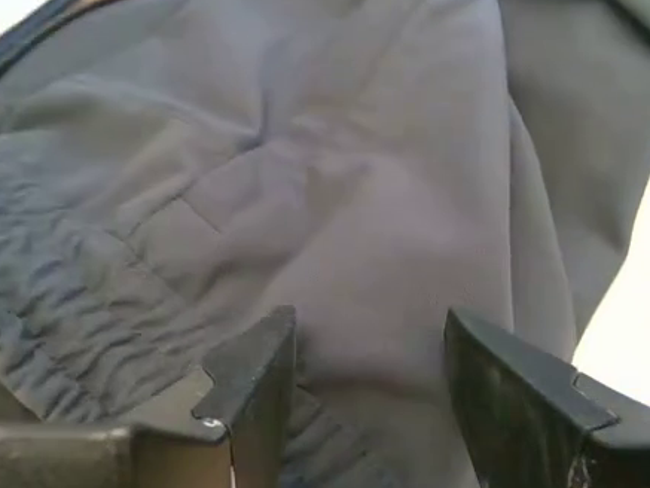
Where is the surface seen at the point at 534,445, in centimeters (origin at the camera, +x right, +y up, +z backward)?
(2.9, -2.8, -6.8)

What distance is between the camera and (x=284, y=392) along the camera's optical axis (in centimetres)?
9.2

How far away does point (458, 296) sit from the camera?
0.130m

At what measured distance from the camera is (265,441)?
7.8cm

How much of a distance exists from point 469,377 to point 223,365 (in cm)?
4.5

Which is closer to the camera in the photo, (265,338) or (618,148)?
(265,338)

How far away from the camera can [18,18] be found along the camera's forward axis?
0.861 ft

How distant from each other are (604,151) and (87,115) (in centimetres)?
18.1

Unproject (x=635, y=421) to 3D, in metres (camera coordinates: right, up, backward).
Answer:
(0.038, -0.022, -0.060)

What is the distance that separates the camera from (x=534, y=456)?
0.222ft

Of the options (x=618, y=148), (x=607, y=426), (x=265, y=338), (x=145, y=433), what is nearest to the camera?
(x=145, y=433)

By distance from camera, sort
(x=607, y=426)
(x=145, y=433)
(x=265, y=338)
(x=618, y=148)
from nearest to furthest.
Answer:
1. (x=145, y=433)
2. (x=607, y=426)
3. (x=265, y=338)
4. (x=618, y=148)

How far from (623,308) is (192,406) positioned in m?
0.147

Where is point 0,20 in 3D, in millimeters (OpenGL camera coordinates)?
(-176, 121, -254)

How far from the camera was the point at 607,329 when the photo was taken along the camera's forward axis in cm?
15.3

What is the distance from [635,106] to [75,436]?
7.67 inches

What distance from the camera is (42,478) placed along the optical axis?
3.5 centimetres

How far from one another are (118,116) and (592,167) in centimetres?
16.5

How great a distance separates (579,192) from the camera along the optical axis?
0.534 feet

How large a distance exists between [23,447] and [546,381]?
6.5 cm

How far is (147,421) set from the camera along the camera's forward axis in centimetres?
5.6

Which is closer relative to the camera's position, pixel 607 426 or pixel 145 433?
pixel 145 433
